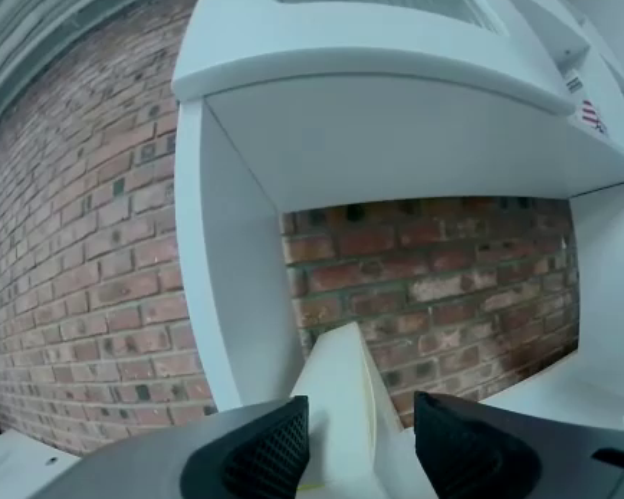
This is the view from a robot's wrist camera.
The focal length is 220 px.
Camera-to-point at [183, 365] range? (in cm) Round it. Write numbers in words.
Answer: thirty-nine centimetres
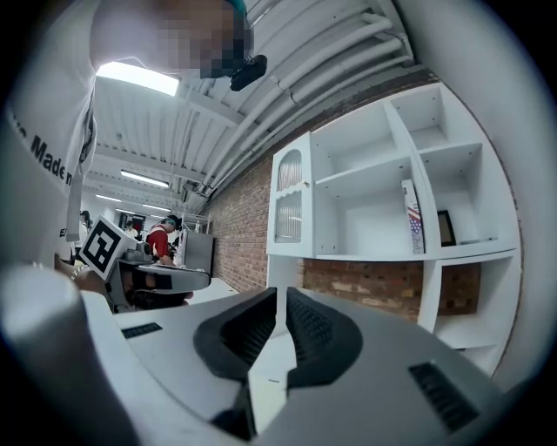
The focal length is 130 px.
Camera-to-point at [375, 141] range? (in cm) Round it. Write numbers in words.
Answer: fifty-seven centimetres
